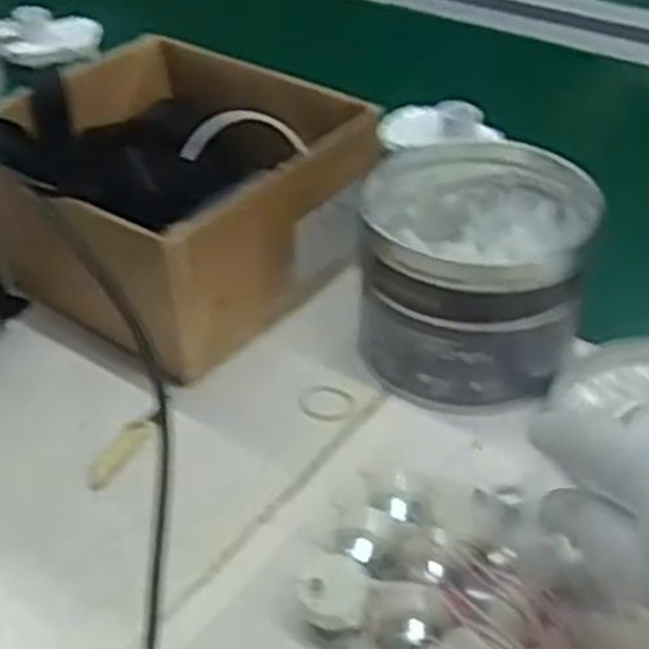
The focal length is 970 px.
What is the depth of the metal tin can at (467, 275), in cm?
56.7
